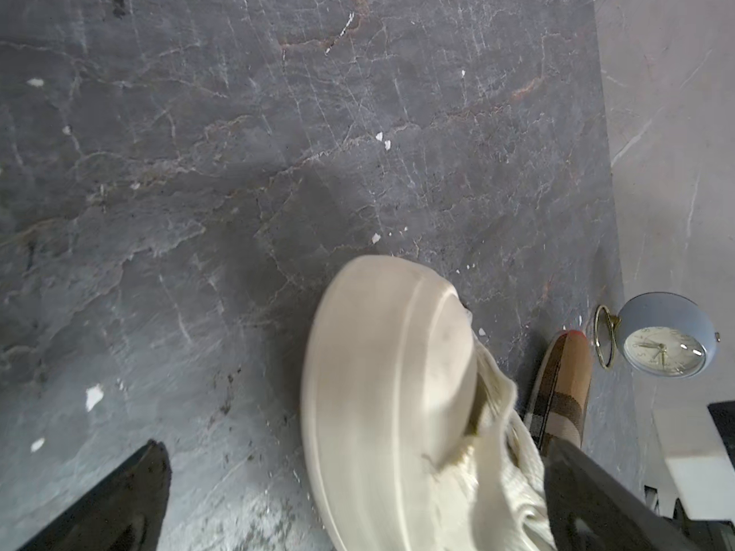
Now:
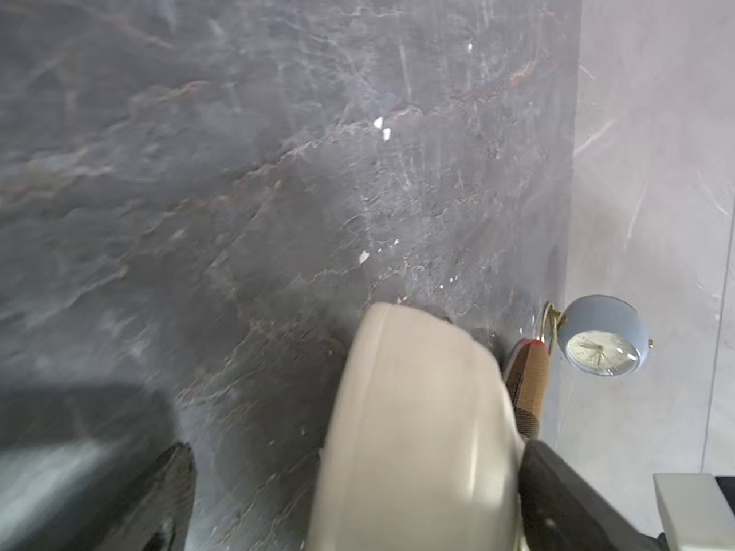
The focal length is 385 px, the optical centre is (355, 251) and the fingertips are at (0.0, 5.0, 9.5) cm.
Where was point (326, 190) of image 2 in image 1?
[339, 185]
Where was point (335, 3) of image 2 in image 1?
[336, 57]
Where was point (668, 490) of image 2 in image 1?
[660, 418]
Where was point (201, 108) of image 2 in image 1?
[246, 132]
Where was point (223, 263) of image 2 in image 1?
[265, 232]
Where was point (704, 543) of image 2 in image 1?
[687, 453]
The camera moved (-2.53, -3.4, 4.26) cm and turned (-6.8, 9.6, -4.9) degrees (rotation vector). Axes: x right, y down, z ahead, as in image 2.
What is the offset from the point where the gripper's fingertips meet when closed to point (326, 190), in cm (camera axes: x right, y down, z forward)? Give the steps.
Match in image 1: (339, 185)
Lens distortion: small
Corrected for the turn = (339, 185) rotated by (6.8, -9.6, 4.9) degrees = (280, 131)
Disparity in y = 131 - 190 = -59 px
Pixels from centre = 131 - 251 = -120 px
Depth = (focal length * move down - pixels from centre * move ahead) / disparity = (385 * (-3.4) - (-120) * 4.26) / (-59) = (-1309 - (-511.2)) / (-59) = -797.8 / (-59) = 13.5 cm
Right of the camera = (x - centre x) * depth / focal length = (326 - 355) * 13.5 / 385 = -1.0 cm
Down from the camera = (y - centre y) * depth / focal length = (190 - 251) * 13.5 / 385 = -2.1 cm
Offset = (right, down, depth) - fingertips = (-1.0, -2.1, 13.5) - (0.0, 5.0, 9.5) = (-1.0, -7.1, 4.0) cm
Is that point where the fingertips would close? no
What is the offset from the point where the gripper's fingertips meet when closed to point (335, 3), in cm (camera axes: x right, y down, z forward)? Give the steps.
Match in image 1: (336, 57)
Lens distortion: small
Corrected for the turn = (336, 57) rotated by (6.8, -9.6, 4.9) degrees = (287, -13)
Disparity in x = 287 - 335 = -48 px
Pixels from centre = 287 - 355 = -68 px
Depth = (focal length * move right - pixels from centre * move ahead) / disparity = (385 * (-2.53) - (-68) * 4.26) / (-48) = (-974.05 - (-289.68)) / (-48) = -684.37 / (-48) = 14.3 cm
Right of the camera ≈ -0.7 cm
Down from the camera ≈ -8.7 cm
Offset = (right, down, depth) - fingertips = (-0.7, -8.7, 14.3) - (0.0, 5.0, 9.5) = (-0.7, -13.7, 4.8) cm
Is that point where the fingertips would close? no
